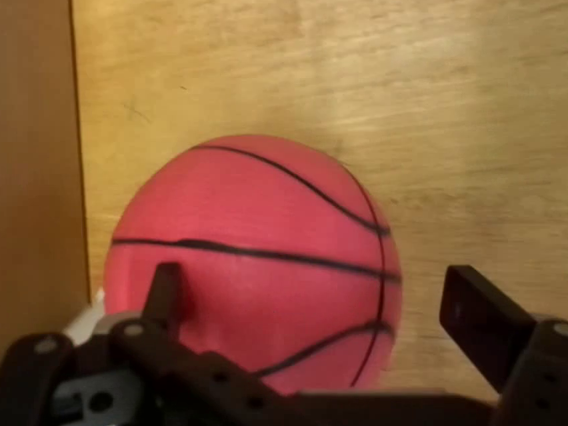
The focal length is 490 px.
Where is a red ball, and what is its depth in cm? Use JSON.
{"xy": [254, 212], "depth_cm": 15.1}
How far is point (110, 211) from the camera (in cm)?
27.9
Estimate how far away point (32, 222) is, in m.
0.236
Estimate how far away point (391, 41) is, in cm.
21.3
